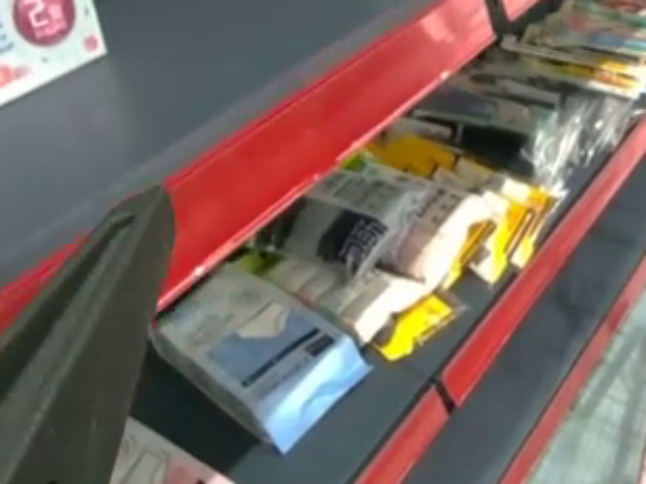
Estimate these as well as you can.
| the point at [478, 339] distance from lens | 73.0 centimetres |
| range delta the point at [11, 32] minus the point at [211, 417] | -37.2 centimetres |
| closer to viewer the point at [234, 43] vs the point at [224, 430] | the point at [234, 43] |
